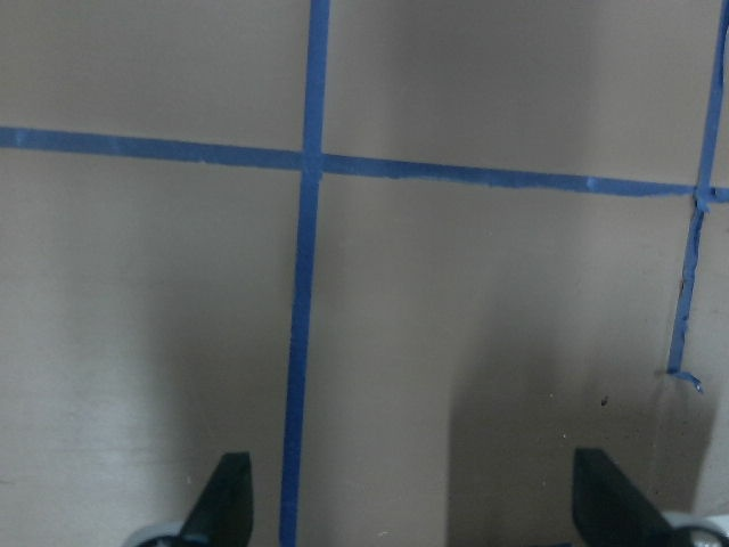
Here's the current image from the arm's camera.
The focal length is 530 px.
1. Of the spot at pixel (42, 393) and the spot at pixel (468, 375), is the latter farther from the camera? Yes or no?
yes
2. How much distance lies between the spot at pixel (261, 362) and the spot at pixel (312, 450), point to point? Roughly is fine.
6 cm
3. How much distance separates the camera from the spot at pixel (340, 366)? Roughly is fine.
30 cm
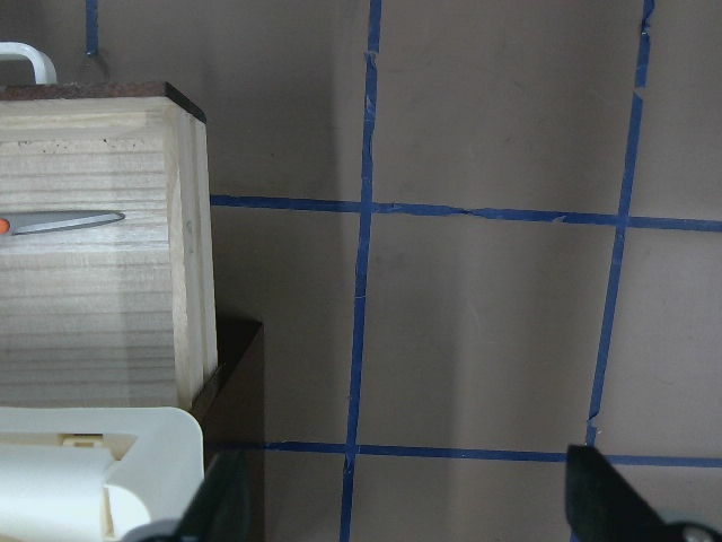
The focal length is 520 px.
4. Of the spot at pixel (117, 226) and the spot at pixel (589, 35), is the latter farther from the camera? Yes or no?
yes
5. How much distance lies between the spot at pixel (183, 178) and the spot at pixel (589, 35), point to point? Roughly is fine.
36 cm
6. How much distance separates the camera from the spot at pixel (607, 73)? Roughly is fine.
45 cm
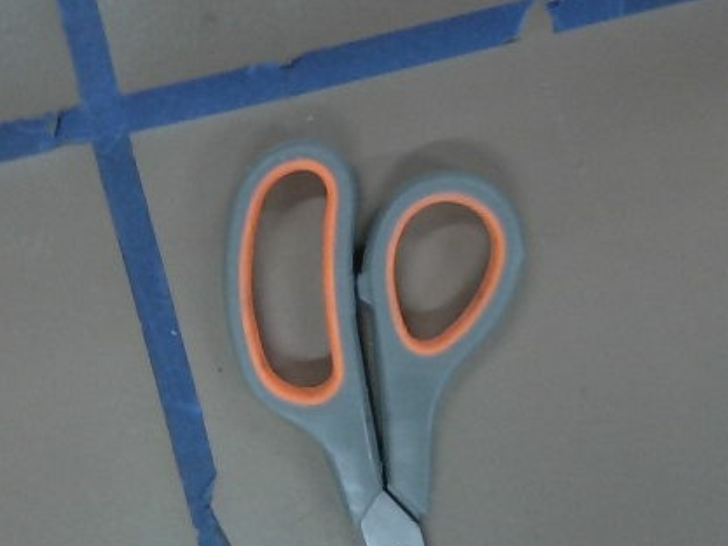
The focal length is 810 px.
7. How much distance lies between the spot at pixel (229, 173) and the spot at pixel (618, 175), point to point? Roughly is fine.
10 cm
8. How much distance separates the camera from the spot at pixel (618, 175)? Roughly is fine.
22 cm
